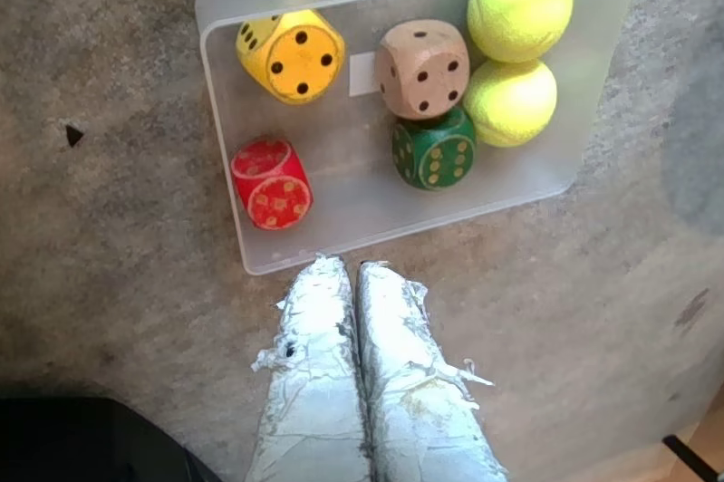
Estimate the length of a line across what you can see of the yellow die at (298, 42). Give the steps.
Physical size ~ 5.3 cm
Endpoints: (258, 83), (324, 18)
Size in pixels = sqrt((324 - 258)**2 + (83 - 18)**2) = 93 px
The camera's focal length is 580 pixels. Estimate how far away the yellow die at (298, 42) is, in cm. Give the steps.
Depth = focal length * physical size / size in pixels = 580 * 5.3 / 93 = 33.1 cm
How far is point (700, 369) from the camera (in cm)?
100.8
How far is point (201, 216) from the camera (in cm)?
46.8
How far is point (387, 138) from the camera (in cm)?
46.2
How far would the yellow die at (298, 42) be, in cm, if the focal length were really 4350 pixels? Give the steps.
Depth = focal length * physical size / size in pixels = 4350 * 5.3 / 93 = 247.9 cm
